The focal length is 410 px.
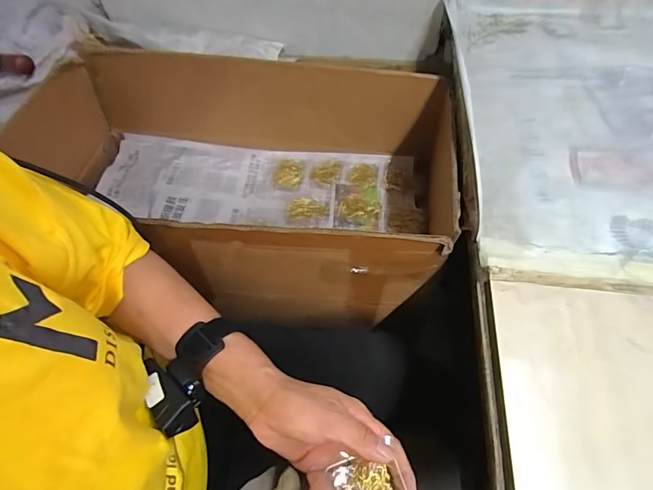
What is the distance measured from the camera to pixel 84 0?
2.414 ft

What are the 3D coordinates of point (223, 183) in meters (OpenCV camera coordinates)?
(-0.180, -0.107, 0.718)

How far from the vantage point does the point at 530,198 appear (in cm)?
44.6

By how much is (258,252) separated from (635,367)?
37.6 centimetres

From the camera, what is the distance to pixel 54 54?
2.041ft

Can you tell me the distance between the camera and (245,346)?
0.360 meters

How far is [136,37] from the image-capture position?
694mm

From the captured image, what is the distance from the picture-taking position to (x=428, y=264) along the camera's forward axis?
1.571 ft

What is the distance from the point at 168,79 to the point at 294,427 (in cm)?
58.6

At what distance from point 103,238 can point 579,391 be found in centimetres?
41.9

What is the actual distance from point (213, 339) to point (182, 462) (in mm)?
132

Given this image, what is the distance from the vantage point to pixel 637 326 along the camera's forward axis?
369 mm

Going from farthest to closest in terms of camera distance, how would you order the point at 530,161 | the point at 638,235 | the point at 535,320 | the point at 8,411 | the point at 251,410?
the point at 530,161
the point at 638,235
the point at 535,320
the point at 251,410
the point at 8,411

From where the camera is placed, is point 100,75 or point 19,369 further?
point 100,75

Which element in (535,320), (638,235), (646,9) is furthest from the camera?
(646,9)

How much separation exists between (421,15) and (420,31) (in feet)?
0.097

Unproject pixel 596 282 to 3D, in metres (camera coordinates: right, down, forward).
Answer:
(0.258, 0.036, 0.394)

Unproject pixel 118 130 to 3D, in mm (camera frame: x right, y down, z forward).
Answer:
(-385, -211, 761)

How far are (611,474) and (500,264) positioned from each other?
18.6cm

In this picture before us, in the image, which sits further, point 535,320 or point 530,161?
point 530,161

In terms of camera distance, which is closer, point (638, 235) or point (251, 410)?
point (251, 410)

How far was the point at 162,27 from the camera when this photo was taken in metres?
0.711

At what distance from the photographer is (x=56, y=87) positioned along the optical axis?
62.0 centimetres
